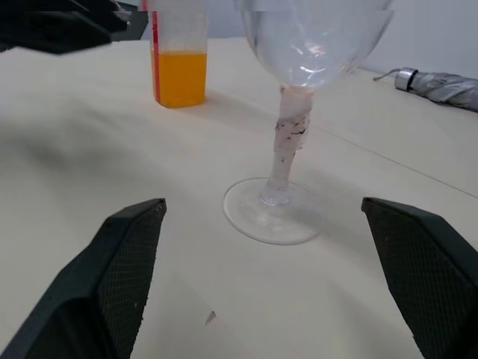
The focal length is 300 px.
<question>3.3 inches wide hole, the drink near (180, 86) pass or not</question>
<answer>yes</answer>
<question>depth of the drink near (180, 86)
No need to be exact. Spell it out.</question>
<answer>thirteen inches</answer>
